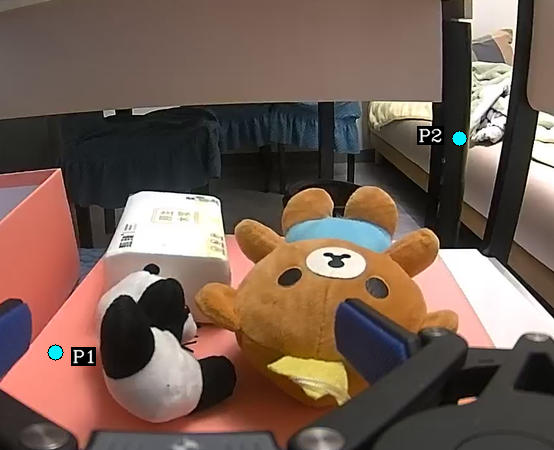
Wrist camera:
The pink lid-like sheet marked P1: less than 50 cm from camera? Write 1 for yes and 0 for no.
1
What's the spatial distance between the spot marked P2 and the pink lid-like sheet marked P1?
58.5 cm.
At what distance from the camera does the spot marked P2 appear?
64.1 cm.
